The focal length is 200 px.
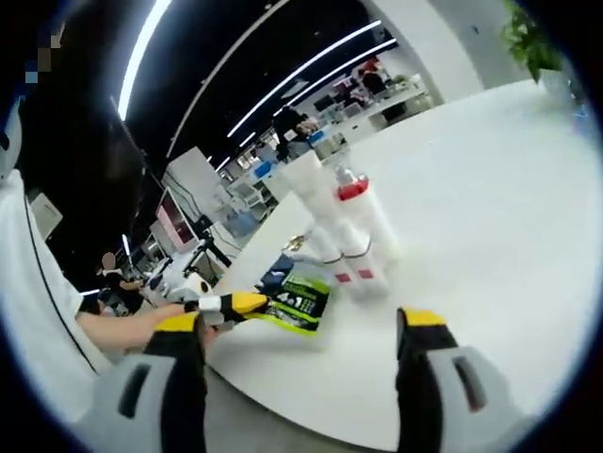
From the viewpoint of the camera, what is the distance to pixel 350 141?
217.2cm

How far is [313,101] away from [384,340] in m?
5.545

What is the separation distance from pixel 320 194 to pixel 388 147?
0.565 m

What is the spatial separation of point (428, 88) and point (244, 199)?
366.5 cm

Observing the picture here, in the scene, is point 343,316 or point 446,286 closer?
point 446,286

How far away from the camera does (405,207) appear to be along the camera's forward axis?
0.331 meters

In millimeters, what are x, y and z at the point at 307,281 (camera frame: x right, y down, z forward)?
(11, 83, 284)

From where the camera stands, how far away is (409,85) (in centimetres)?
320.6

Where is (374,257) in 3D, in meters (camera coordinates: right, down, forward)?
(0.080, 0.034, 0.200)

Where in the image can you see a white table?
[490,245]

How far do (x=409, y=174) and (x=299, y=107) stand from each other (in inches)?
206.50

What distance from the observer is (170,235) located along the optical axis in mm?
801

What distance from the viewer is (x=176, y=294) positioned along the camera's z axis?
264mm

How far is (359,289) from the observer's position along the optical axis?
0.225 meters

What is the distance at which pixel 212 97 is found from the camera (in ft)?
9.937

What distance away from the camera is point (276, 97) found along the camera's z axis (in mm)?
4463

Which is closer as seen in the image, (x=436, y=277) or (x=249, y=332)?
(x=436, y=277)

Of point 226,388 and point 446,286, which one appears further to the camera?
point 226,388
